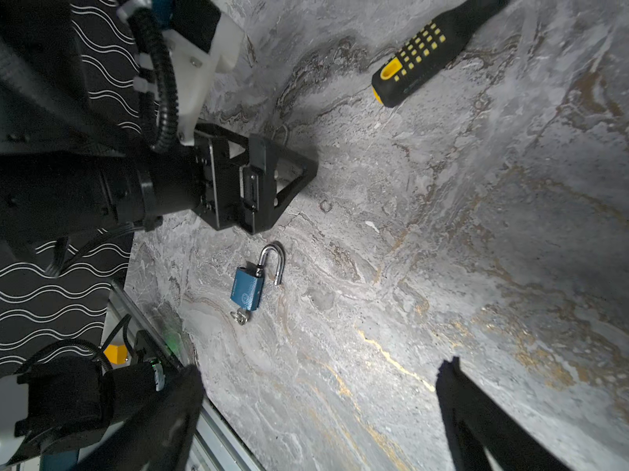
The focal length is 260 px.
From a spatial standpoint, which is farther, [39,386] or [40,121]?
[39,386]

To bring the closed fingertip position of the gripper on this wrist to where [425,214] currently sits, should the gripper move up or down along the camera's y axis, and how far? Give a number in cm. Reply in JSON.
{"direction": "up", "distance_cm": 6.2}

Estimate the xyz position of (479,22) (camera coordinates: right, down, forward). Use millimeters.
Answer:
(106, -128, 163)

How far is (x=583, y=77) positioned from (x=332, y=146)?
167 millimetres

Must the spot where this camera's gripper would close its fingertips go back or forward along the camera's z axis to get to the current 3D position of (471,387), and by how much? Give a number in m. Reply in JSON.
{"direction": "back", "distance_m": 0.018}

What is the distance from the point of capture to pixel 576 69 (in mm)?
141

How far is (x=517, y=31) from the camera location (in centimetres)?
15.9

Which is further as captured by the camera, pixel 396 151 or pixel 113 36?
pixel 113 36

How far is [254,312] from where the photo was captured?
0.293 m

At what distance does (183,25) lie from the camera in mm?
166

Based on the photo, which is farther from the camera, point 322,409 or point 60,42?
point 322,409

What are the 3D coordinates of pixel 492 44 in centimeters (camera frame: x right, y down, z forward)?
(11.7, -11.8, 16.7)

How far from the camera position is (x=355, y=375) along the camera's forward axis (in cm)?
21.1

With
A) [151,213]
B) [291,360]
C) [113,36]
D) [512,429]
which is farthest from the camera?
[113,36]

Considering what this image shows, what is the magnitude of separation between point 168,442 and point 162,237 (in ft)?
1.437

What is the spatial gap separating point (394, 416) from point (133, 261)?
1.773ft

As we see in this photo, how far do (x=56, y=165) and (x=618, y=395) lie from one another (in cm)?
30.5

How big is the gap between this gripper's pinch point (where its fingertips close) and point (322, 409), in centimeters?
16.0

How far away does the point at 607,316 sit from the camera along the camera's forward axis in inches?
5.02

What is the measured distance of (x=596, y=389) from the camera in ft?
0.421

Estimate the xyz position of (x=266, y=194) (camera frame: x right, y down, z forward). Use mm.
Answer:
(-35, -29, 192)

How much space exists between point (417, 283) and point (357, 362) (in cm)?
7.8

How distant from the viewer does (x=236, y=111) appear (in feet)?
1.146

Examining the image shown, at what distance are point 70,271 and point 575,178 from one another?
75.0 cm

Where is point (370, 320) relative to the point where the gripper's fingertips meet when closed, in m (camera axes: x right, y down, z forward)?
(0.043, 0.014, 0.111)

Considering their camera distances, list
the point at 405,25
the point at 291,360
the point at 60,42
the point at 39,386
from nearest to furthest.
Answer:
the point at 60,42 < the point at 405,25 < the point at 291,360 < the point at 39,386

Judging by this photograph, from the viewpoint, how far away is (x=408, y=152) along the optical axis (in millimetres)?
197
